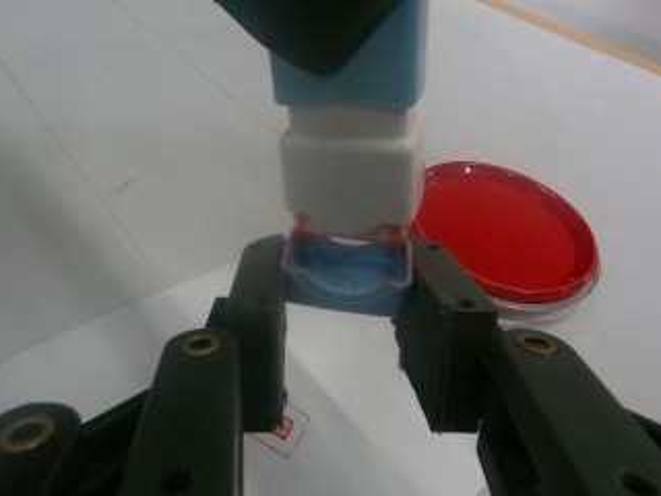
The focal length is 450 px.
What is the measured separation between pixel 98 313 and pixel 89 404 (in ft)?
0.11

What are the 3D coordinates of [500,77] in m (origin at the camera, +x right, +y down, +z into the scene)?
(0.115, -0.115, 0.311)

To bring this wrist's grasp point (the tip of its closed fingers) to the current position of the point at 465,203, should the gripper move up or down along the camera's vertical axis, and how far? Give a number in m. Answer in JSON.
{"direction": "up", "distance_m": 0.025}

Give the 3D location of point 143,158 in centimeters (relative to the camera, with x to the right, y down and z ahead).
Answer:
(-8.4, -4.0, 19.6)

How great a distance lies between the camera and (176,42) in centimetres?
28.1

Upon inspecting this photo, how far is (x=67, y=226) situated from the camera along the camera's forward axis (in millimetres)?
163

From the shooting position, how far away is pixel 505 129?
262 millimetres

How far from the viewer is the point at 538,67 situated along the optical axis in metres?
0.33

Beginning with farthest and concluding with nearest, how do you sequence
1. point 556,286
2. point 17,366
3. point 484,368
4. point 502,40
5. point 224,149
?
point 502,40, point 224,149, point 556,286, point 17,366, point 484,368

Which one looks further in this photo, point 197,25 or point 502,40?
point 502,40

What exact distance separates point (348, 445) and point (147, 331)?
0.07 m

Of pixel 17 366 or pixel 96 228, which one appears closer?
pixel 17 366

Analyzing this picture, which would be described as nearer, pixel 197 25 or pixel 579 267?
pixel 579 267

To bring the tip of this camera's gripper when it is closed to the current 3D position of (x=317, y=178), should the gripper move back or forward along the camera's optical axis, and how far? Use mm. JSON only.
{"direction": "back", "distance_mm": 36}

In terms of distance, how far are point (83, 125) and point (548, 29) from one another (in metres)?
0.39

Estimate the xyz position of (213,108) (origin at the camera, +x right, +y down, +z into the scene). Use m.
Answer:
(-0.062, -0.074, 0.233)

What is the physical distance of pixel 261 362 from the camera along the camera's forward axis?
6.7cm

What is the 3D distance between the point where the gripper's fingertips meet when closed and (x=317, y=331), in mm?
42

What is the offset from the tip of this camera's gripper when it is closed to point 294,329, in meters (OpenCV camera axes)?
(-0.013, 0.020, 0.035)

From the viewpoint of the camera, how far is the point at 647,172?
0.25m

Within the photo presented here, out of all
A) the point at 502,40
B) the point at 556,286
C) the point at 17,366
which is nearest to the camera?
the point at 17,366

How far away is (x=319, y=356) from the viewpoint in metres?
0.14

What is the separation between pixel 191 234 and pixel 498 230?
0.12m

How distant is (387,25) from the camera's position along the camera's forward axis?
63mm

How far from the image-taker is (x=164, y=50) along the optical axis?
0.884 feet

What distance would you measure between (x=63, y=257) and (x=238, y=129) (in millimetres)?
107
